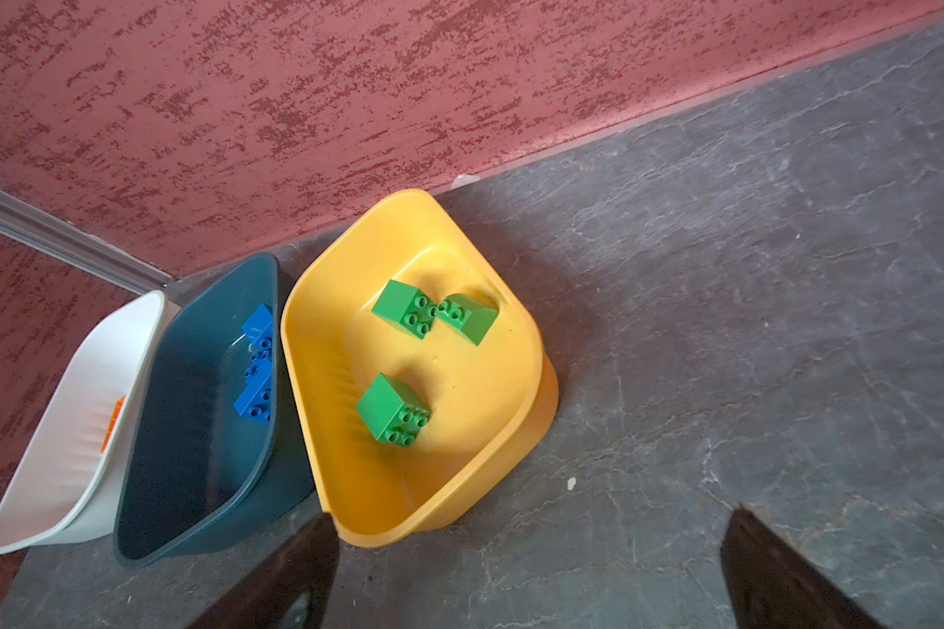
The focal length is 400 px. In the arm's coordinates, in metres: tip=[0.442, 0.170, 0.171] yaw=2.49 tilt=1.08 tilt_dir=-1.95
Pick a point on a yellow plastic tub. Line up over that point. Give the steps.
Yellow plastic tub: pixel (359, 488)
Where the gripper would land: (647, 556)
Error right in the picture ≈ -0.169 m
Error up in the picture ≈ 0.037 m
Picture right, in the arm's axes = (cos(yaw), sin(yaw)) = (cos(2.49), sin(2.49)) = (-0.795, 0.606)
Picture up, in the arm's axes = (-sin(yaw), cos(yaw)) = (-0.606, -0.795)
Move = error right × picture right + error up × picture up = -0.169 × (-0.795, 0.606) + 0.037 × (-0.606, -0.795) = (0.112, -0.132) m
Goal = tip + move = (0.442, 0.170) + (0.112, -0.132) = (0.554, 0.038) m
Length of the move = √(0.112² + (-0.132)²) = 0.173 m
Already lined up (within 0.02 m)? 0.173 ≥ 0.02, so no
